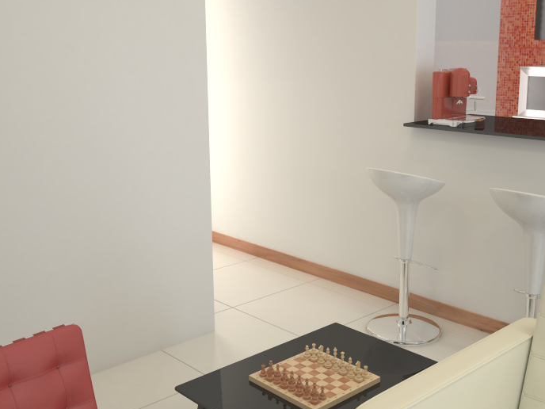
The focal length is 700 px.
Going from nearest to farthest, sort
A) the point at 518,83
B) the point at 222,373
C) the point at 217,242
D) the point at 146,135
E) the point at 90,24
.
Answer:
the point at 222,373, the point at 90,24, the point at 146,135, the point at 217,242, the point at 518,83

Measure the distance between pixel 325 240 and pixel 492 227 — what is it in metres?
1.37

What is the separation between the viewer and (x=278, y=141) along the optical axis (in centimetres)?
529

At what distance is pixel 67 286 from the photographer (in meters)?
3.55

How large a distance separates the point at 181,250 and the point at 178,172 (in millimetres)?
447

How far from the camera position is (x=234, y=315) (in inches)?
177

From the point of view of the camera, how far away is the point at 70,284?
11.7 ft

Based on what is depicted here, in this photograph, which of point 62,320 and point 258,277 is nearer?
point 62,320

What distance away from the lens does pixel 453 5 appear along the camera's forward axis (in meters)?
4.71

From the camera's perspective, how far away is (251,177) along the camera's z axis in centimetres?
560

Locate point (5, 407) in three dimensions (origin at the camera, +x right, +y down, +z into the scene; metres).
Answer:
(-0.79, 0.60, 2.10)

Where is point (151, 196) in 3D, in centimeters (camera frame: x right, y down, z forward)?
(-65, -5, 379)

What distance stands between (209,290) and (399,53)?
6.11ft

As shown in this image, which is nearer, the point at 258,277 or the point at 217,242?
the point at 258,277

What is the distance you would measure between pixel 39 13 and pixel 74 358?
171cm

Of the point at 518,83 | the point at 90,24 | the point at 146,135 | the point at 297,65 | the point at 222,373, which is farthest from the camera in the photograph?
the point at 518,83

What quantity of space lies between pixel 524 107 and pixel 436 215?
2817 mm

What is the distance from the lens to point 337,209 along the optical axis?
4.95 meters

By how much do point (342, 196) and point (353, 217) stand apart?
0.17m

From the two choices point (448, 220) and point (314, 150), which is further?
point (314, 150)

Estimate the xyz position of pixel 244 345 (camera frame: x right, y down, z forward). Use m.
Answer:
(-0.16, 0.81, 4.06)

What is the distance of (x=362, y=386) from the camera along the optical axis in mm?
2661

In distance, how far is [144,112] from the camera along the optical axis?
3.68 m
